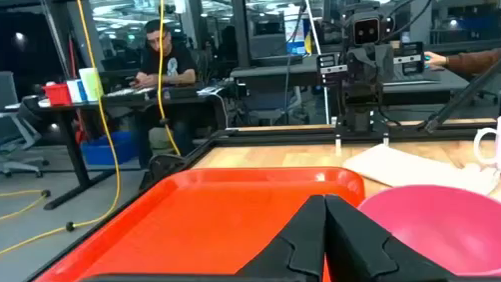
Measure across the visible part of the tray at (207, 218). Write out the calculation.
True span: about 44.2 cm
Edges: (39, 276), (357, 175)
Span in the image = sqrt((357 - 39)^2 + (276 - 175)^2) = 334 px
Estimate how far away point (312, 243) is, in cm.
7.0
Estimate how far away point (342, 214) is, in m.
0.088
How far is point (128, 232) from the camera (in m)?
0.459
